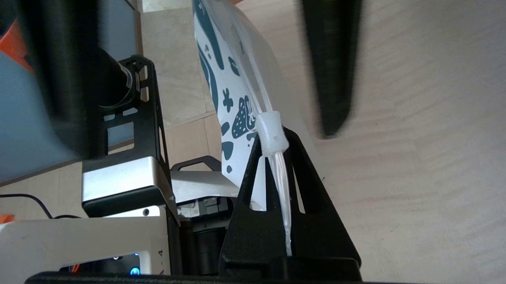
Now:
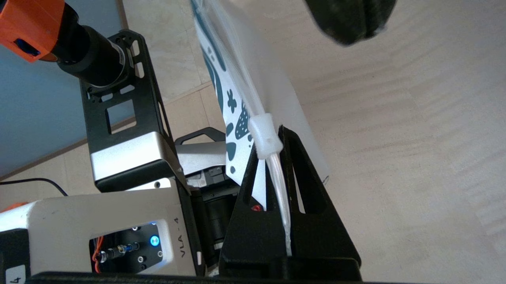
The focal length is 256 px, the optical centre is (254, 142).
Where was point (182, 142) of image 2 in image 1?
[180, 168]
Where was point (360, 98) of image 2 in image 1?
[362, 145]
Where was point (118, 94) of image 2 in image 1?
[120, 115]
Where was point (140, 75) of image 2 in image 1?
[145, 99]
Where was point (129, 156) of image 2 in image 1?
[121, 179]
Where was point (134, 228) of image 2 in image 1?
[115, 258]
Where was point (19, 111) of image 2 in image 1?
[22, 122]
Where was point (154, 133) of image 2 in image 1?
[150, 158]
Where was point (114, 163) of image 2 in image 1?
[105, 185]
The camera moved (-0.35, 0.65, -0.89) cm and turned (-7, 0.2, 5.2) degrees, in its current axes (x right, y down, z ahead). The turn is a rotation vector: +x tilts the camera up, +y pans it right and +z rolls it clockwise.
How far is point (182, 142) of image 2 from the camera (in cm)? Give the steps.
Same point in image 1: (180, 168)
Lens distortion: small
Without the rotation = (180, 168) rotated by (7, -0.2, -5.2) degrees = (181, 143)
Parallax in x = 181 - 182 = -1 px, too small to triangulate
Depth by eye ~ 88.2 cm
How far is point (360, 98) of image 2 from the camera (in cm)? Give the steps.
Same point in image 1: (362, 145)
Lens distortion: small
Without the rotation = (362, 145) rotated by (7, -0.2, -5.2) degrees = (360, 104)
Parallax in y = 104 - 98 = 6 px, too small to triangulate
Depth by eye ~ 21.5 cm
